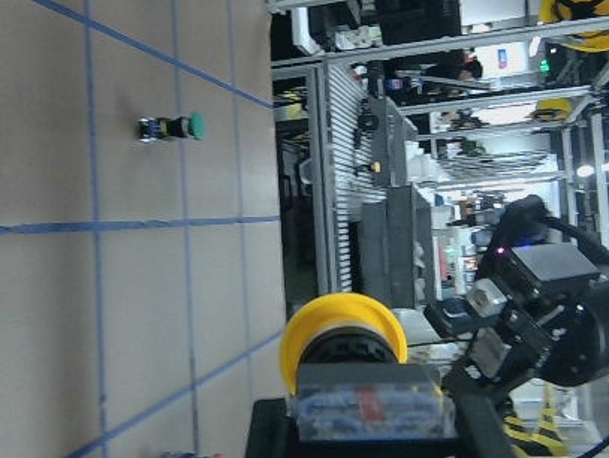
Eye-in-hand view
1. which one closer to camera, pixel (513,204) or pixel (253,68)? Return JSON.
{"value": "pixel (513,204)"}
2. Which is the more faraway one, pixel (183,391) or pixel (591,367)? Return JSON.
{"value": "pixel (183,391)"}
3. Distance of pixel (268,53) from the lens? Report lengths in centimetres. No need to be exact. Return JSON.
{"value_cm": 152}
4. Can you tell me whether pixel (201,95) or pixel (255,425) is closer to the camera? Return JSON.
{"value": "pixel (255,425)"}
